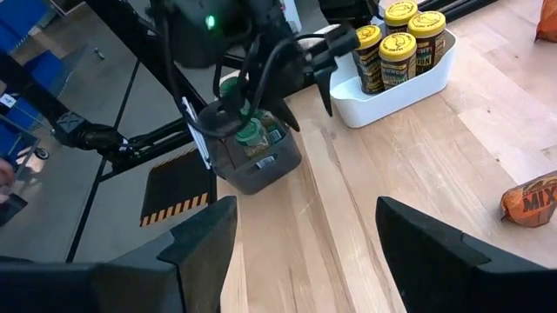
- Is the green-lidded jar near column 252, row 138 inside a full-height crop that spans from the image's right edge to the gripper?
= no
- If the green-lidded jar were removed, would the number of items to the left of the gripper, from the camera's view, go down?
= yes
